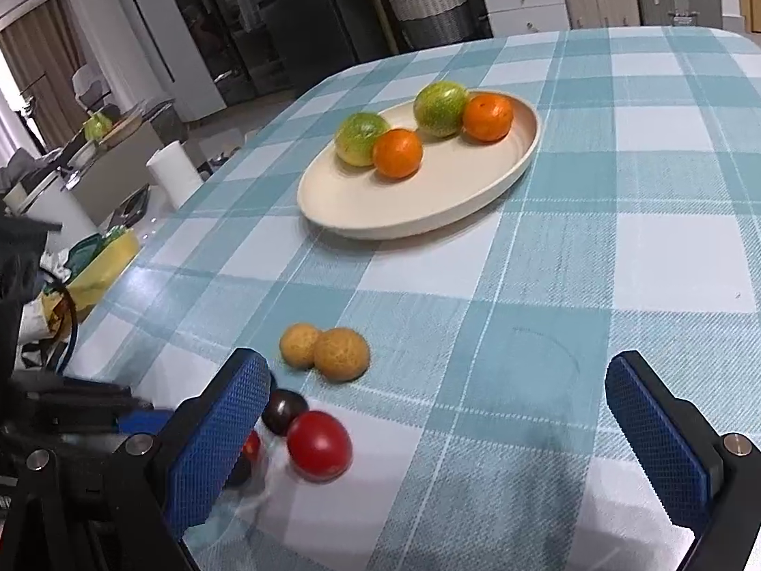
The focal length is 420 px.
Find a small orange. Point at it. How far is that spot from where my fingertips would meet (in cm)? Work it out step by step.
Where the fingertips would meet: pixel (441, 357), depth ≈ 12.9 cm
Small orange: pixel (397, 151), depth ≈ 31.3 cm
Forward = object depth - fingertip depth = 31.3 - 12.9 = 18.4 cm
Right of the fingertips ≈ -3.2 cm
Down from the fingertips ≈ -10.5 cm
Distance = √(forward² + right² + down²) = √(18.4² + (-3.2)² + (-10.5)²) = 21.4 cm
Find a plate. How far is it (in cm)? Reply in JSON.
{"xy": [461, 173], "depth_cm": 31.5}
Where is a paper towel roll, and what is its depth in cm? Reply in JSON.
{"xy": [169, 167], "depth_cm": 61.2}
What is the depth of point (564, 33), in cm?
53.2
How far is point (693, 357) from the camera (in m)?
0.16
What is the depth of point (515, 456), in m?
0.15
